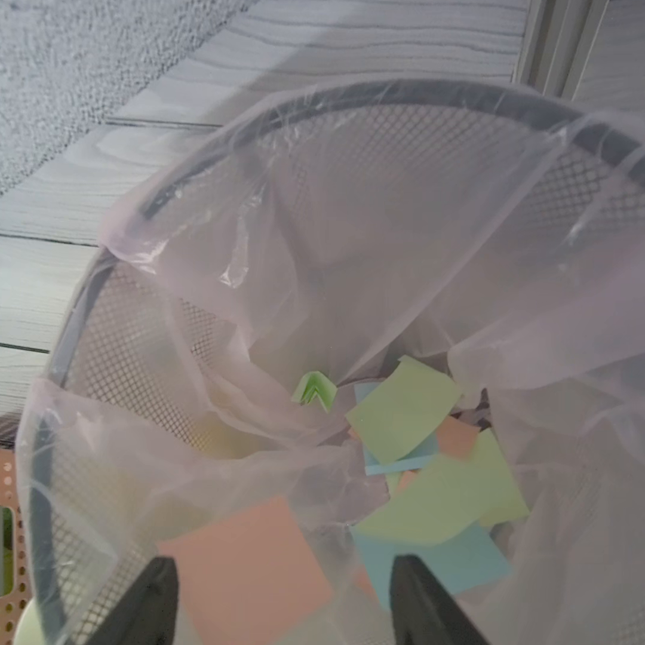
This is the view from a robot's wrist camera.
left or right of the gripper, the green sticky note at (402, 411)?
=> right
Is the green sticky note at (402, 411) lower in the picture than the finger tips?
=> no
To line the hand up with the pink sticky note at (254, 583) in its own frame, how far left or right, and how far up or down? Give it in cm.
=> 1.5 centimetres left; 9.6 centimetres down
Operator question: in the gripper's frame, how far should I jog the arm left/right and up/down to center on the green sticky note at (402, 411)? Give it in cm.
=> 8.3 centimetres right; 9.4 centimetres down
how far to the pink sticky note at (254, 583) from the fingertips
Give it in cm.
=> 11.2 centimetres
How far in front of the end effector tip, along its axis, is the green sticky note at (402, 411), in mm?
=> 171 millimetres
